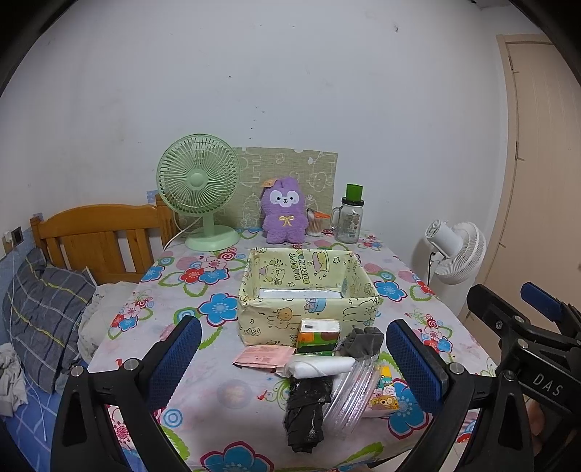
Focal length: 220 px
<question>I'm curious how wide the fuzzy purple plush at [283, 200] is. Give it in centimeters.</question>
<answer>13 centimeters</answer>
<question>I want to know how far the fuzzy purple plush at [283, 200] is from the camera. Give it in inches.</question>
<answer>26 inches</answer>
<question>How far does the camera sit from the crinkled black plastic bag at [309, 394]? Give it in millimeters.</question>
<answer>223 millimeters</answer>
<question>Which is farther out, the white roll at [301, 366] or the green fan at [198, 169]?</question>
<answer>the green fan</answer>
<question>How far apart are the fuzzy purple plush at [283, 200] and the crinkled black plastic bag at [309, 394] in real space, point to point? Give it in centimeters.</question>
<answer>55 centimeters</answer>
